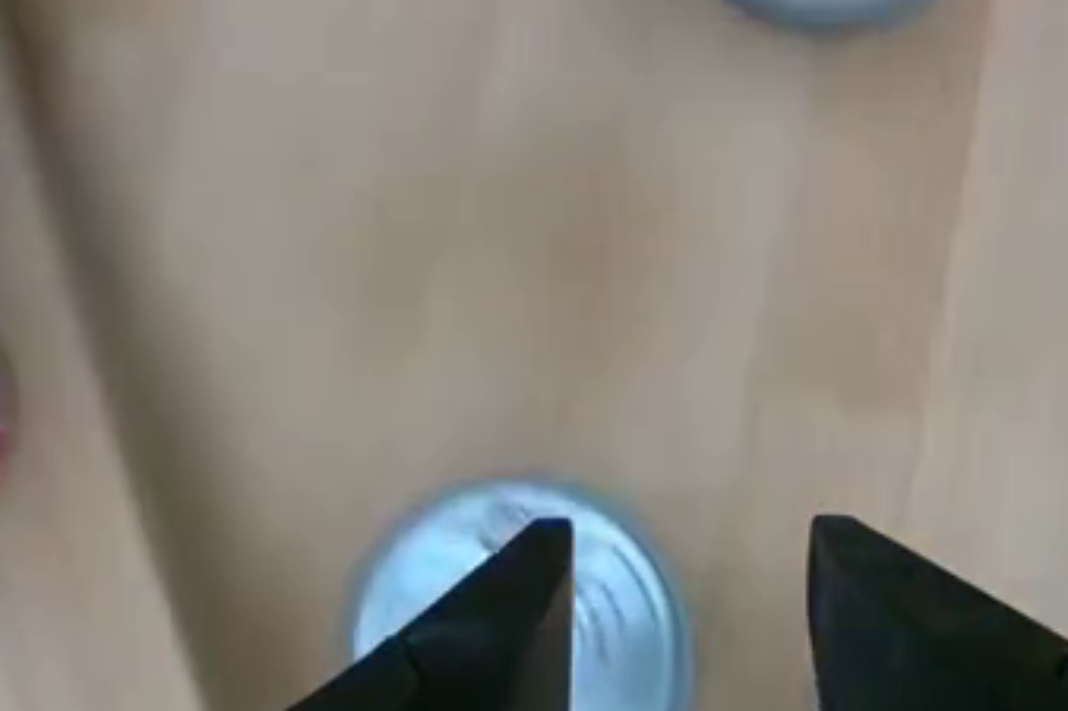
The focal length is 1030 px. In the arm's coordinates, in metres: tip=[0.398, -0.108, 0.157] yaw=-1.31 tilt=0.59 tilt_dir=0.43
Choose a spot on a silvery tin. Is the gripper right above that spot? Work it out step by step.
Silvery tin: at (624, 655)
Where the gripper would land: (700, 614)
Gap right in the picture ≈ -0.017 m
Gap up in the picture ≈ -0.010 m
Picture right, in the arm's axes = (cos(yaw), sin(yaw)) = (cos(-1.31), sin(-1.31)) = (0.258, -0.966)
Picture up, in the arm's axes = (-sin(yaw), cos(yaw)) = (0.966, 0.258)
Move = gap right × picture right + gap up × picture up = -0.017 × (0.258, -0.966) + (-0.010) × (0.966, 0.258) = (-0.014, 0.014) m
Target = tip + move = (0.398, -0.108) + (-0.014, 0.014) = (0.384, -0.094) m
Distance to move = √((-0.014)² + 0.014²) = 0.01980 m
Lined up (within 0.02 m)? 0.01980 < 0.02, so yes
